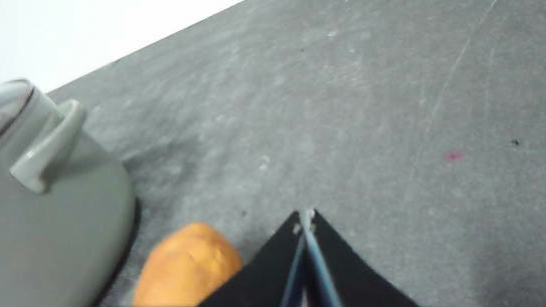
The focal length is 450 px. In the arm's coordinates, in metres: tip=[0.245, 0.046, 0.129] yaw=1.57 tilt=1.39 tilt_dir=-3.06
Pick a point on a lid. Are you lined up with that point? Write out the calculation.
Lid: at (2, 103)
Going straight down, the gripper lands: below the image
Gap right in the image ≈ -0.274 m
Gap up in the image ≈ 0.244 m
Image right, in the arm's axes = (cos(yaw), sin(yaw)) = (cos(1.57), sin(1.57)) = (0.001, 1.000)
Image up, in the arm's axes = (-sin(yaw), cos(yaw)) = (-1.000, 0.001)
Move = gap right · image right + gap up · image up = -0.274 · (0.001, 1.000) + 0.244 · (-1.000, 0.001) = (-0.244, -0.274) m
Target = tip + move = (0.245, 0.046) + (-0.244, -0.274) = (0.001, -0.228) m
Distance to move = √((-0.244)² + (-0.274)²) = 0.367 m
Lined up (within 0.02 m)? 0.367 ≥ 0.02, so no
